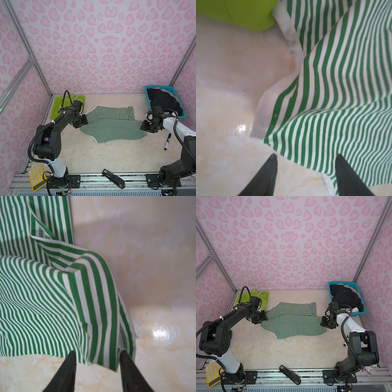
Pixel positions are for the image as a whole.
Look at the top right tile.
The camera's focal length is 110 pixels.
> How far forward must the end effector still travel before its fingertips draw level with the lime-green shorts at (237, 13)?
Around 0.037 m forward.
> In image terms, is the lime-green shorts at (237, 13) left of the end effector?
yes
